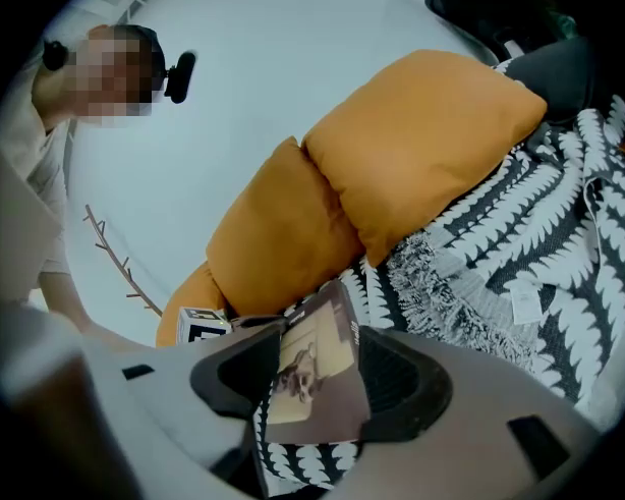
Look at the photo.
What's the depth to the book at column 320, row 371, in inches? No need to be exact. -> From the lens, the book at column 320, row 371 is about 6 in away.
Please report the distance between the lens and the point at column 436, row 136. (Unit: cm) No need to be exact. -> Relative to the camera, the point at column 436, row 136 sits at a depth of 15 cm.
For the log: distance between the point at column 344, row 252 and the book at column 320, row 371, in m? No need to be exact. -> The distance from the point at column 344, row 252 to the book at column 320, row 371 is 0.22 m.
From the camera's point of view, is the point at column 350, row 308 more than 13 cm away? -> yes
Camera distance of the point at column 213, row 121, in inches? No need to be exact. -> The range from the camera to the point at column 213, row 121 is 17 in.
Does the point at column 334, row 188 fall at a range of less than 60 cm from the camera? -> yes
